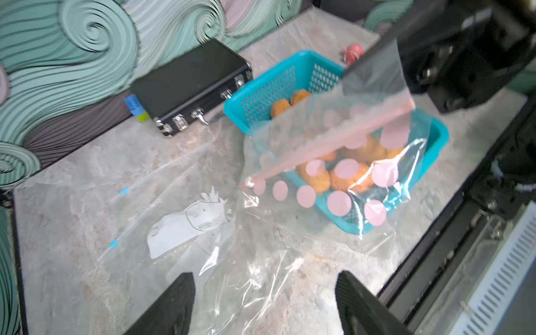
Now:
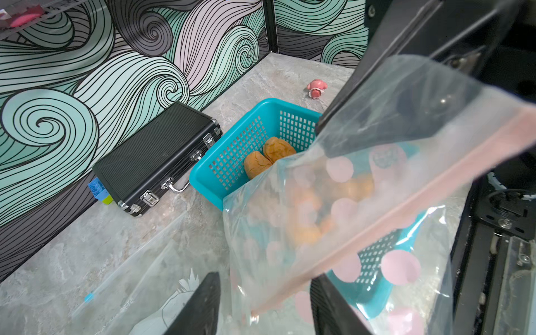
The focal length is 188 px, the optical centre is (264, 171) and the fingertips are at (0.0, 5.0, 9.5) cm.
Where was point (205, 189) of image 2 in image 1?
[235, 118]
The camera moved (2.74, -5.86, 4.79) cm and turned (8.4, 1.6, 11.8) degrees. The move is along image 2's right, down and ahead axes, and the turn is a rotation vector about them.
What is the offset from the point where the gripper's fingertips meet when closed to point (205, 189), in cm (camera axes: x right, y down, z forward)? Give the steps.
In image 1: (235, 118)
Lens distortion: small, but non-square pixels can throw off triangulation
Depth ≈ 33.8 cm
Right of the camera = (x − centre x) × depth ÷ focal length = (205 − 264) × 33.8 ÷ 188 = -10.6 cm
Down from the camera = (y − centre y) × depth ÷ focal length = (189 − 171) × 33.8 ÷ 188 = 3.2 cm
Offset = (right, down, depth) − fingertips = (-10.6, 3.2, 33.8) − (0.0, 5.0, 9.5) = (-10.6, -1.8, 24.3) cm
Would the fingertips close on that exact spot? no
